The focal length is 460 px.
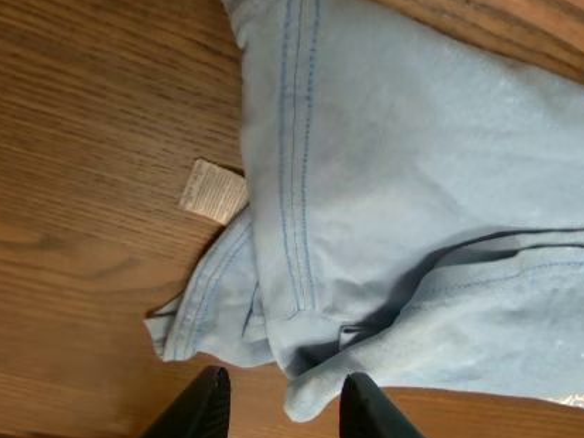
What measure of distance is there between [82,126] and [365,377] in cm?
14.5

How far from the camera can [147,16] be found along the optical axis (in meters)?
0.153

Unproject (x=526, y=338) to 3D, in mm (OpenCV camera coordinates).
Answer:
(108, 55, 210)

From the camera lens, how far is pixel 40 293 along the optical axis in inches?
9.05

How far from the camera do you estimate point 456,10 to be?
0.499 feet

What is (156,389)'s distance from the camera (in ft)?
0.915

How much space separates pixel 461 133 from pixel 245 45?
8.0cm

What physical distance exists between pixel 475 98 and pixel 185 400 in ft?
0.432

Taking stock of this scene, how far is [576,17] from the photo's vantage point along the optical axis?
154mm

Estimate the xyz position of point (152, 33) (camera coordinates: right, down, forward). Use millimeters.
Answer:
(-48, -63, 156)

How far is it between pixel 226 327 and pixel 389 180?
4.93 inches

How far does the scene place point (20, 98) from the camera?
16.9cm

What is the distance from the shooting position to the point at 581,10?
15.2 cm

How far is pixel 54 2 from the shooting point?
0.150m

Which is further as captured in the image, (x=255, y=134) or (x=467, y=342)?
(x=467, y=342)

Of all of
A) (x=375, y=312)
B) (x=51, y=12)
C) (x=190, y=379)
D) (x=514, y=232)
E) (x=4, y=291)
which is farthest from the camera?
(x=190, y=379)

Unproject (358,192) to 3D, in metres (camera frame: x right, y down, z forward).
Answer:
(0.025, -0.010, 0.172)

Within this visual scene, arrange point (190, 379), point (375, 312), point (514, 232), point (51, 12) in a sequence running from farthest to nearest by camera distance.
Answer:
point (190, 379) > point (375, 312) > point (514, 232) > point (51, 12)

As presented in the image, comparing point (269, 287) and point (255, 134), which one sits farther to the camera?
point (269, 287)

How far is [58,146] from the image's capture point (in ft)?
0.593

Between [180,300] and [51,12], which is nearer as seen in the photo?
[51,12]

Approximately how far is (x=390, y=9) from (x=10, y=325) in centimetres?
24.2
